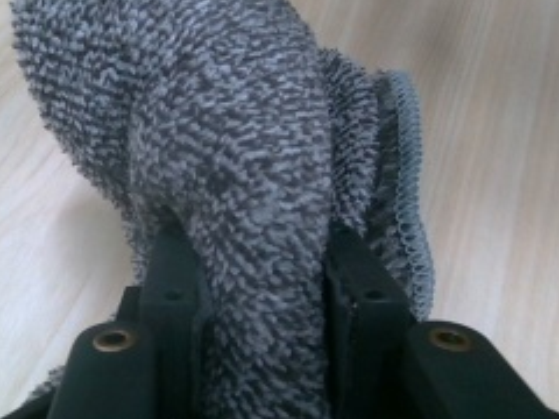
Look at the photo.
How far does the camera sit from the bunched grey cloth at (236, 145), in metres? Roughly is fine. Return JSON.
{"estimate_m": 0.08}
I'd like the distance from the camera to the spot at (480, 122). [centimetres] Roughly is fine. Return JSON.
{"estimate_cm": 21}
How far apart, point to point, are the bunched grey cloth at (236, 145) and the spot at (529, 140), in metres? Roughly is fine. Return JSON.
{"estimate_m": 0.18}
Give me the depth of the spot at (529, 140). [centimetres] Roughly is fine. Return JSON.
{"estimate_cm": 22}
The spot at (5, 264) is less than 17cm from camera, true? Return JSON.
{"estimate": true}
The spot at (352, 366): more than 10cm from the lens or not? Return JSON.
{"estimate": false}
